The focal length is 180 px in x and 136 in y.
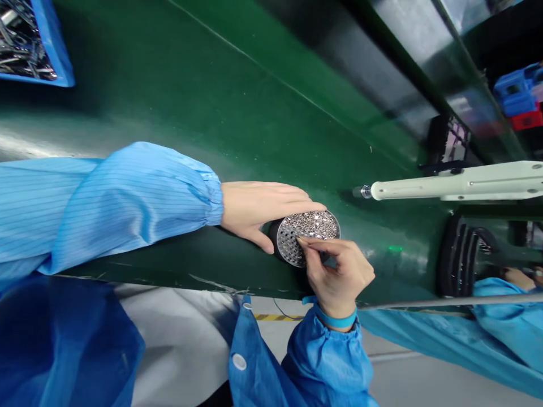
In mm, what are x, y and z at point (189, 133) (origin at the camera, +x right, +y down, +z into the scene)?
(-95, -107, 202)

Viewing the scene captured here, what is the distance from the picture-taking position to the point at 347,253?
0.675ft

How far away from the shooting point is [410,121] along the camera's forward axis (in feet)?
1.530

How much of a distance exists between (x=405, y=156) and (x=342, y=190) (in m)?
0.237

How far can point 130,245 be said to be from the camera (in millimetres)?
156

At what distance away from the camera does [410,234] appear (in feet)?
1.478

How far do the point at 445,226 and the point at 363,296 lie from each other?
1.316 ft

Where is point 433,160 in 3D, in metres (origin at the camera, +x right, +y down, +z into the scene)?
(0.412, -0.147, 0.494)

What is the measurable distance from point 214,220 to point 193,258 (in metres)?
0.078

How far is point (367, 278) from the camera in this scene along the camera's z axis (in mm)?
205

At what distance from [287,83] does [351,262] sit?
0.348 m

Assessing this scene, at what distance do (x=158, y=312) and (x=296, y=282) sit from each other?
0.205 meters

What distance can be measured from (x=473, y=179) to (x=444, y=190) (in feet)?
0.078

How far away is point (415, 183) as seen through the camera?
22.7 cm

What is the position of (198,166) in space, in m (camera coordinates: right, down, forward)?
(-0.074, -0.050, 0.177)

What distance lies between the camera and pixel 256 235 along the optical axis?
0.211 m

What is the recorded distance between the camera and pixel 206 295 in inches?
12.98

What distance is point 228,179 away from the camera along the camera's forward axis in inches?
8.92
